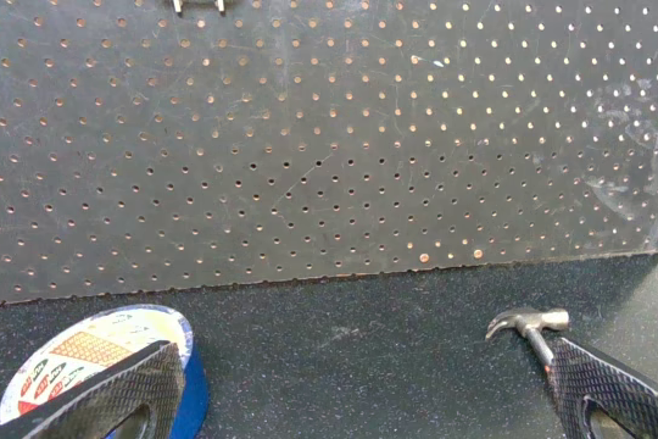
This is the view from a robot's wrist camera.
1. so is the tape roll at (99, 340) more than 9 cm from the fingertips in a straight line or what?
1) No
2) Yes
2) Yes
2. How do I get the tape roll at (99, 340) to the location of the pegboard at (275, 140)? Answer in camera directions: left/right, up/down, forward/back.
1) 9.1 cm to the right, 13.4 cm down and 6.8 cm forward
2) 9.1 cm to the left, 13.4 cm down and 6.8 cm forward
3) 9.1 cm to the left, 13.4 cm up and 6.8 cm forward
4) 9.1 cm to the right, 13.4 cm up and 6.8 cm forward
4) 9.1 cm to the right, 13.4 cm up and 6.8 cm forward
